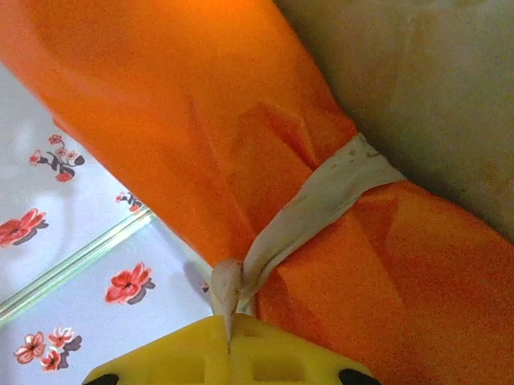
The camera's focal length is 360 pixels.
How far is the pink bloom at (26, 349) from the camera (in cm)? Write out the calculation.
True span ≈ 6.4 cm
Opposite edges: (15, 355), (43, 341)
Apparent span = √((43 - 15)² + (355 - 341)²) = 31 px
Depth = focal length × true span / apparent span = 360 × 6.4 / 31 = 74.3 cm
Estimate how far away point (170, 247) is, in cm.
87.7
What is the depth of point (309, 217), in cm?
7.8
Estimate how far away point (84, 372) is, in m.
0.75
